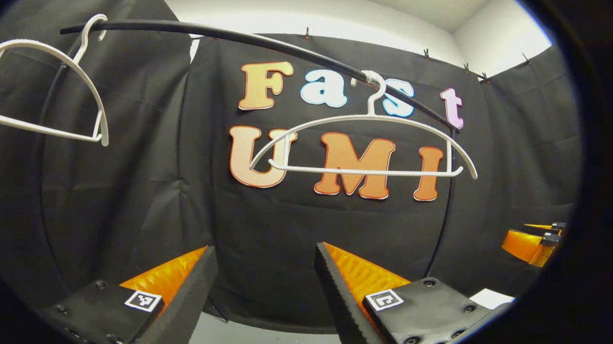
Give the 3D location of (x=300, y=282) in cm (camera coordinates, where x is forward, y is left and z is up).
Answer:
(89.0, -0.2, -60.9)

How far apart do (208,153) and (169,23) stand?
0.90 m

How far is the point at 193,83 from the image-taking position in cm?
93.9

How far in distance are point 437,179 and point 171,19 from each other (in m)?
1.62

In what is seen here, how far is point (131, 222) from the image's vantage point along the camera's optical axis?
61.8cm

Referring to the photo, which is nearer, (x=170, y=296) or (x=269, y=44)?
(x=170, y=296)

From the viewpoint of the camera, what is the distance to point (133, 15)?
1.162 ft

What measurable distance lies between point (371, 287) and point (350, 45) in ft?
4.46

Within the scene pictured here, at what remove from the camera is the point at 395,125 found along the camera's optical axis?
3.112ft

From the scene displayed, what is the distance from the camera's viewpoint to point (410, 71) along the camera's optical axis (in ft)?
3.44

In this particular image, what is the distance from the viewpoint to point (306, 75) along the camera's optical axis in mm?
990

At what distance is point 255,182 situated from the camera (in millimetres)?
939

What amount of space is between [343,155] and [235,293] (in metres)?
0.97

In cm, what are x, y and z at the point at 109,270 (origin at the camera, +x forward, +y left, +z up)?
(44.6, 70.9, -48.1)

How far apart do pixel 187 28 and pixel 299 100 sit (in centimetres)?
83.4

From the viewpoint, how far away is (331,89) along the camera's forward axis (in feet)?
3.21

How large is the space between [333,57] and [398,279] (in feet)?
3.99

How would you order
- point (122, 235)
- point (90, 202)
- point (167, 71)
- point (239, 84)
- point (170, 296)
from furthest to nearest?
point (239, 84)
point (167, 71)
point (122, 235)
point (90, 202)
point (170, 296)

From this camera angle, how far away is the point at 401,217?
0.92 m

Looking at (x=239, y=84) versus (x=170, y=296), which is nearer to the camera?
(x=170, y=296)

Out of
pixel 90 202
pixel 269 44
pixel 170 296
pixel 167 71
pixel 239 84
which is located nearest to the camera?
pixel 170 296

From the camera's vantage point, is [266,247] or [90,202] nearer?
[90,202]

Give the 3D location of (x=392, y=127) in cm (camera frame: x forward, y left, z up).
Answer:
(94.8, -43.2, 23.4)
